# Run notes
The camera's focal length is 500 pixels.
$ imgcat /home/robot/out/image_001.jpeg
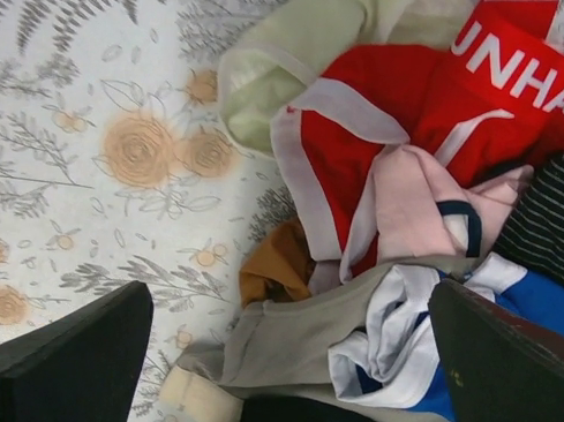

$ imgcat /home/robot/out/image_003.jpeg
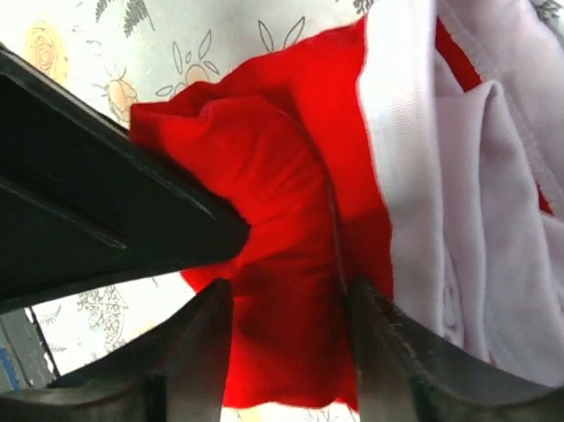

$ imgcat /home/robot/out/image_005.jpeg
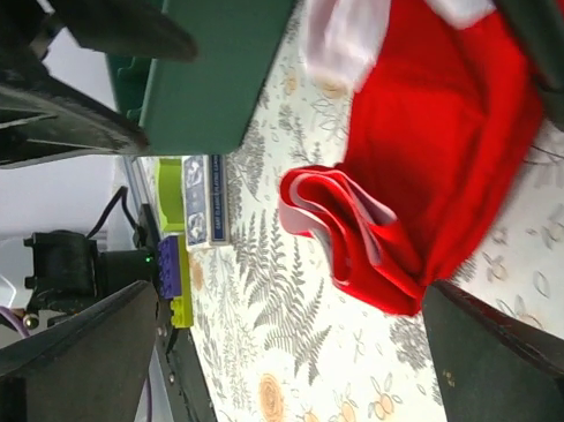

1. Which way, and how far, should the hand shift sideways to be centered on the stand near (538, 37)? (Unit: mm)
63 right
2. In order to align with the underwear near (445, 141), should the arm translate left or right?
right
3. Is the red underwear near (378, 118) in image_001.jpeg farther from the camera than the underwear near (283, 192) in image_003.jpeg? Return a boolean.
True
